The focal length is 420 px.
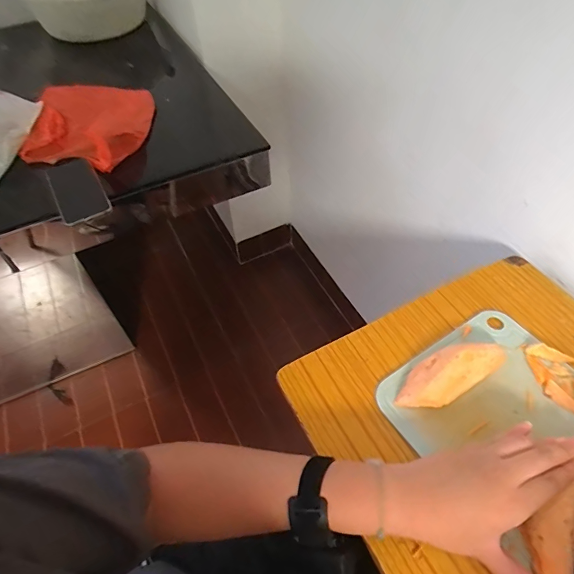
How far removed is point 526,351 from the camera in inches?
20.23

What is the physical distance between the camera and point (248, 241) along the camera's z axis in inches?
60.83

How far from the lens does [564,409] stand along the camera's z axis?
1.523ft

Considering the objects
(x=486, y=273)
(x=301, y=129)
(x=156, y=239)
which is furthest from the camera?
(x=301, y=129)

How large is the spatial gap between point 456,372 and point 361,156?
43.58 inches

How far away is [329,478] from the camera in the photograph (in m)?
0.384

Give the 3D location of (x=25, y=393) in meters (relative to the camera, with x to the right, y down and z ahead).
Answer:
(-0.803, 0.329, 1.287)

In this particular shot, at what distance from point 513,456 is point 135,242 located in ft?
3.389

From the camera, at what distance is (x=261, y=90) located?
44.40 inches

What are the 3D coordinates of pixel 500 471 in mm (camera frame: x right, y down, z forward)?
(190, 164, 372)

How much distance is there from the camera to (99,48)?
41.51 inches

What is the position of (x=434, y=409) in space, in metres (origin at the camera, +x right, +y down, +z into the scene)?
(0.165, 0.137, 0.466)

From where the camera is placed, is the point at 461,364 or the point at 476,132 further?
the point at 476,132

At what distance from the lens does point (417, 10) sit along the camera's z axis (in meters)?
1.107

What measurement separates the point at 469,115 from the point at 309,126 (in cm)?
48.3

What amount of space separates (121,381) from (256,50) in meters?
1.067

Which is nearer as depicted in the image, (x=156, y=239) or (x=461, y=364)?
(x=461, y=364)

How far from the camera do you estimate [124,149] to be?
2.478ft

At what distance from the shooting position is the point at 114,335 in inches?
53.78

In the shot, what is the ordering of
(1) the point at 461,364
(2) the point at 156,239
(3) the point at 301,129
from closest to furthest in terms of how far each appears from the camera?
1. (1) the point at 461,364
2. (2) the point at 156,239
3. (3) the point at 301,129

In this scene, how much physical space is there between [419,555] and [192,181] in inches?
32.26

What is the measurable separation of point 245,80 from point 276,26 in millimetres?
143
